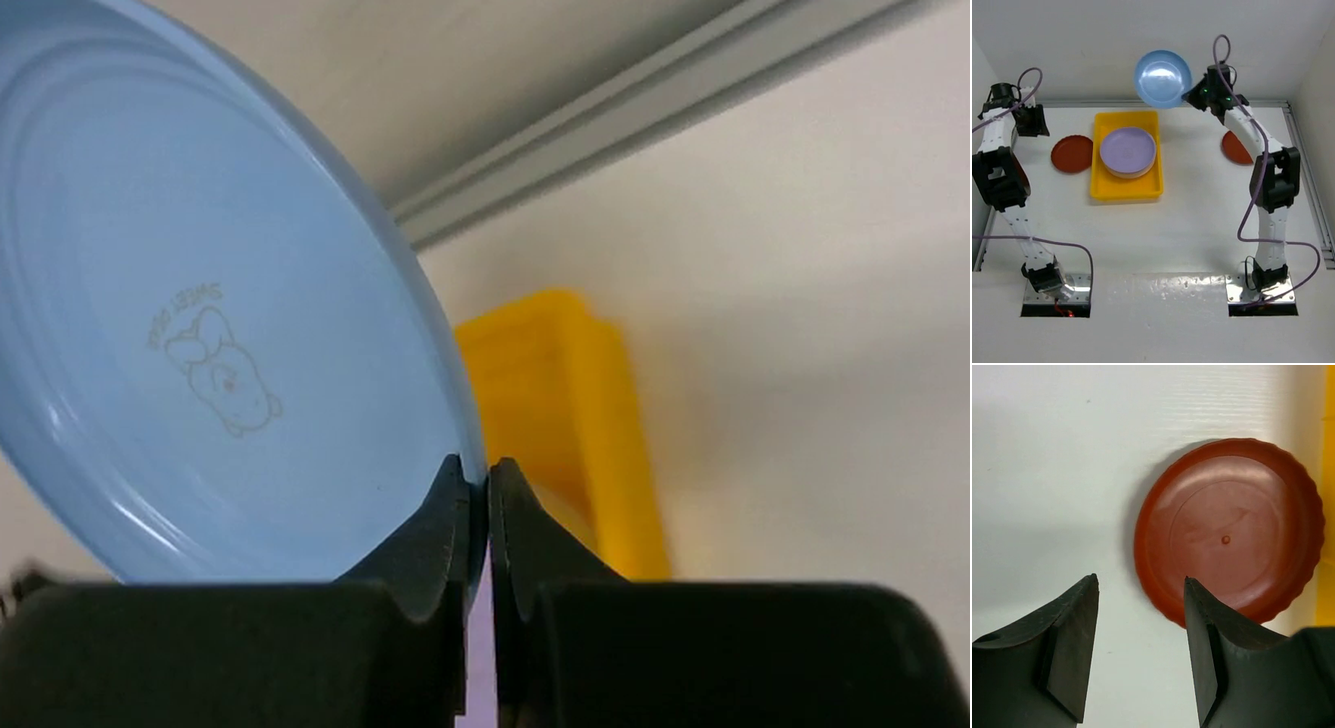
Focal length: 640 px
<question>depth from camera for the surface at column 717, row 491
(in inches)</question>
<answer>12.8 inches</answer>
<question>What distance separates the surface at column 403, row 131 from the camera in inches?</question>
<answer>15.5 inches</answer>
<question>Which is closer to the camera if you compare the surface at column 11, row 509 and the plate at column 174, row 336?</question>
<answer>the plate at column 174, row 336</answer>
